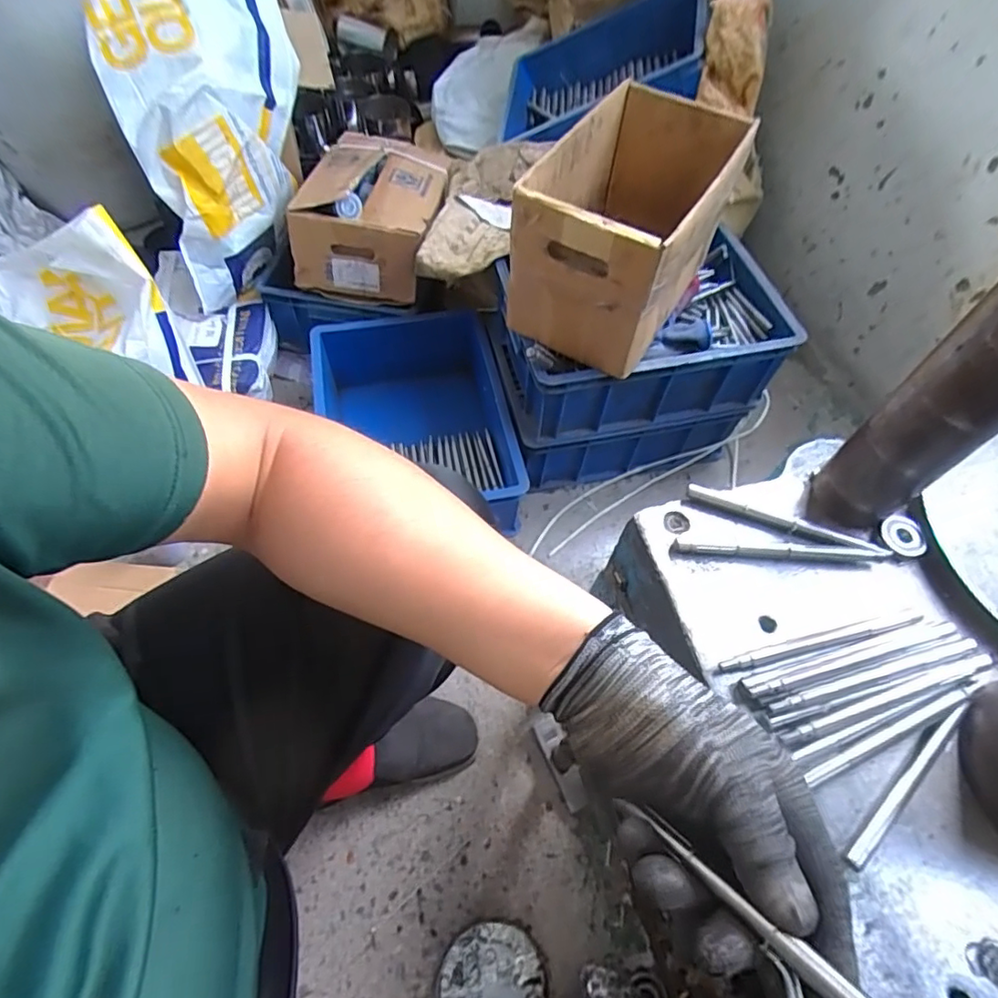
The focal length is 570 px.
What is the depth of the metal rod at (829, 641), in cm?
41.8
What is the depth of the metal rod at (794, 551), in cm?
45.5
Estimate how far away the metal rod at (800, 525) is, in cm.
46.6
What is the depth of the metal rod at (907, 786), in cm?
37.1
